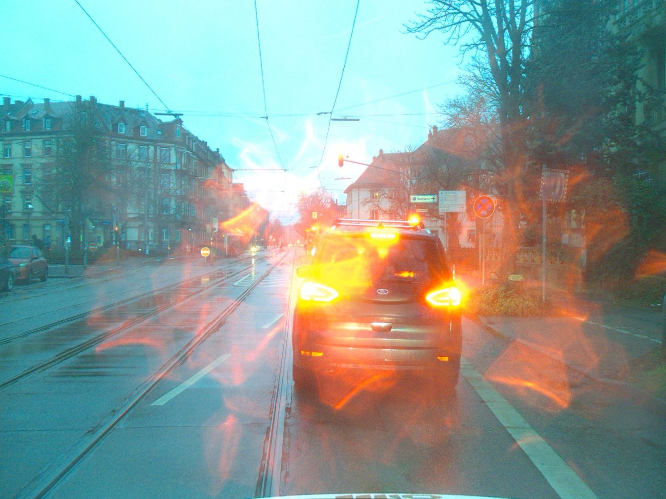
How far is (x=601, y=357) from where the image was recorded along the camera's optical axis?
383 inches

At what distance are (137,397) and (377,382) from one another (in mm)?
2423

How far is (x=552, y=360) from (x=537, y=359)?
0.69ft

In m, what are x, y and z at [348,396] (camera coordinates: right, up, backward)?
(0.15, -1.37, -6.56)

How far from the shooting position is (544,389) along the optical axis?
25.1 ft

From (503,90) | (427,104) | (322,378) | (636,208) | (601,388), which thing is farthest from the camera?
(427,104)

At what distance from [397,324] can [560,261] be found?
671 inches

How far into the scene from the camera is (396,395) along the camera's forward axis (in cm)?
663

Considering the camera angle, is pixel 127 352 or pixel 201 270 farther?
pixel 201 270

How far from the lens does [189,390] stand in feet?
23.7

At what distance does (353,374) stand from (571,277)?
16.5 meters

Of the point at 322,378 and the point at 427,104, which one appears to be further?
the point at 427,104

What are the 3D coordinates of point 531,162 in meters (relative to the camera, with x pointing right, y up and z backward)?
(6.06, 2.54, -20.37)

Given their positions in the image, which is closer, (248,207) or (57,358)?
(57,358)

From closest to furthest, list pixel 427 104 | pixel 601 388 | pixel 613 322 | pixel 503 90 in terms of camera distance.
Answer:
pixel 601 388 < pixel 613 322 < pixel 503 90 < pixel 427 104

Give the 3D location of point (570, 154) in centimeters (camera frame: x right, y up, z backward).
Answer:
(722, 275, -2017)

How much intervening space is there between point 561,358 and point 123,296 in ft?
48.0

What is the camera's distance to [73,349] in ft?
33.1

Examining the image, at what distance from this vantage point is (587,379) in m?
8.29

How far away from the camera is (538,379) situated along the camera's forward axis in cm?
828

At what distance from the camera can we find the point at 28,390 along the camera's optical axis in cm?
726

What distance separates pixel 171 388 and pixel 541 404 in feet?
12.9

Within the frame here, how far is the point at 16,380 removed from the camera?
7906mm
